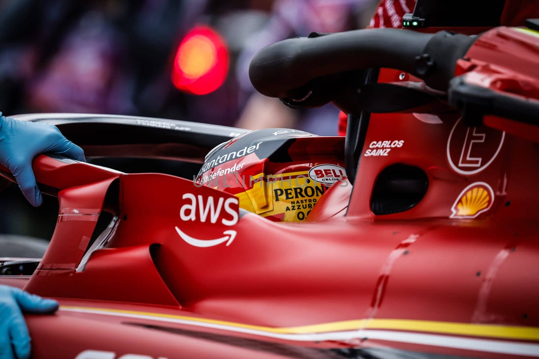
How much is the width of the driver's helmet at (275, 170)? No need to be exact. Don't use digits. Twenty centimetres
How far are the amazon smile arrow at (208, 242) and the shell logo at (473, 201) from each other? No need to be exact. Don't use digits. Forty-seven centimetres
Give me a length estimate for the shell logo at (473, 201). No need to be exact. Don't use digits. Nine centimetres
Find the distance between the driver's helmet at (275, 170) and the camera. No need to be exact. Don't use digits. One hundred ninety-one centimetres
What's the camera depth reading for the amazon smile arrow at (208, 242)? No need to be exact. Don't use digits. One hundred fifty-eight centimetres
